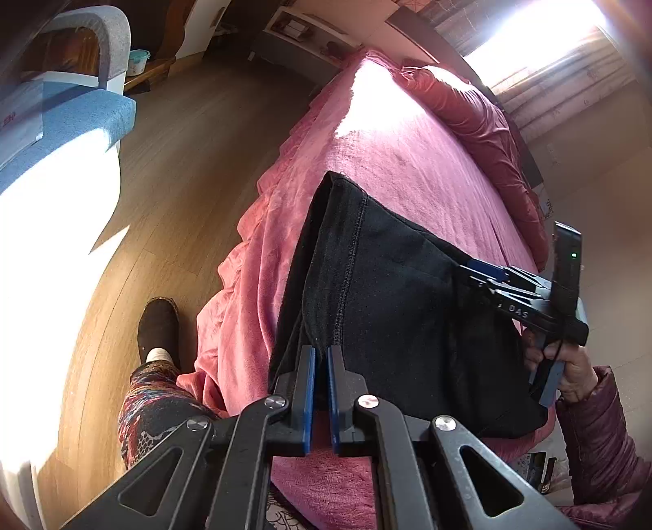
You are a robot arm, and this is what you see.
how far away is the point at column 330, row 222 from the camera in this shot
around 20.2 cm

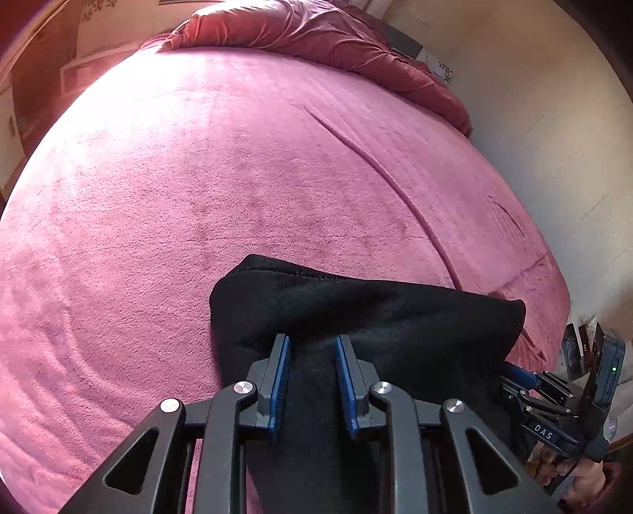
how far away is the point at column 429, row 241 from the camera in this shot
around 28.0 cm

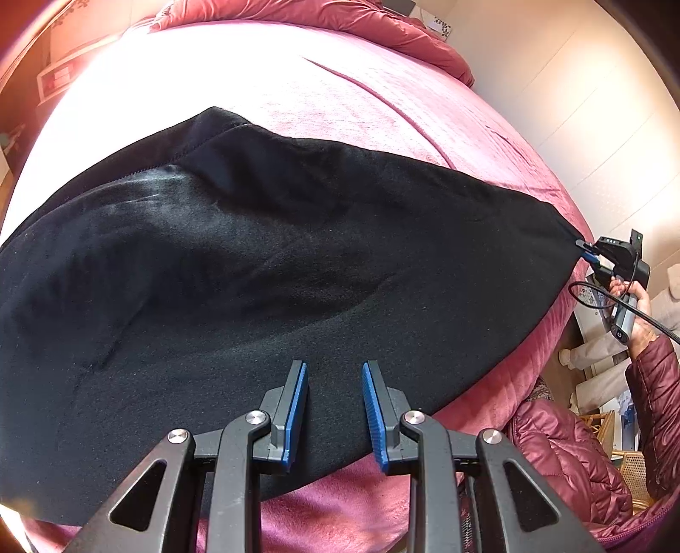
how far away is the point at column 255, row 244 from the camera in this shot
around 14.8 cm

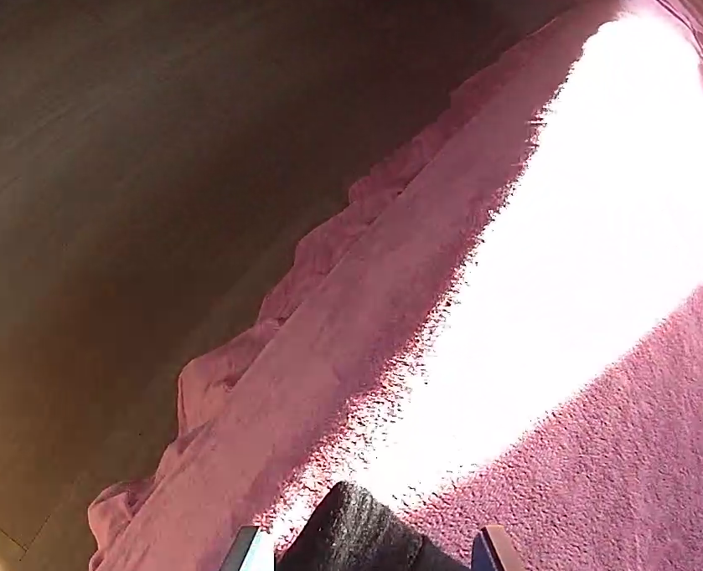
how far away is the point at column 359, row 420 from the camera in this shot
around 15.1 cm

